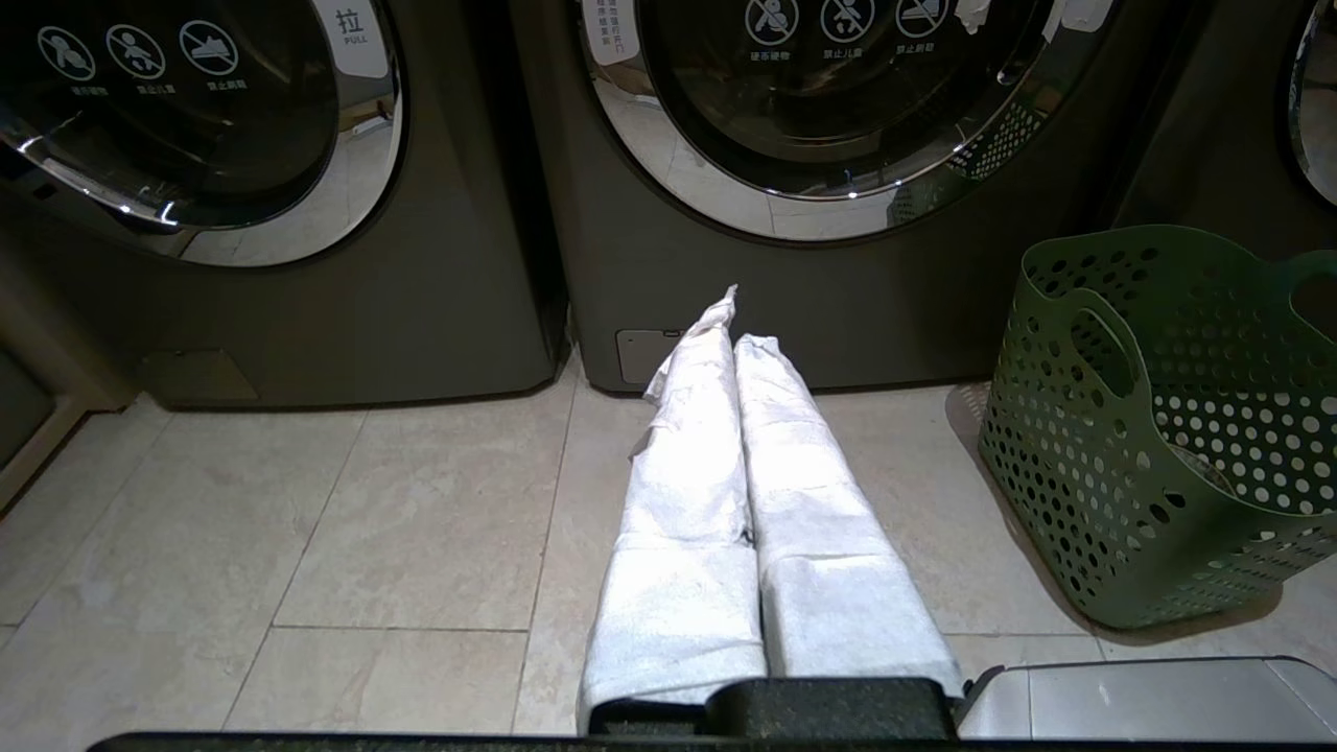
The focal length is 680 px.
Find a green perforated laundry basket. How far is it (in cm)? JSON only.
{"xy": [1157, 437], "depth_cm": 58.7}
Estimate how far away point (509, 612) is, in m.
0.839
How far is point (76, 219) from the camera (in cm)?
83.8
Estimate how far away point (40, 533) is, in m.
0.963
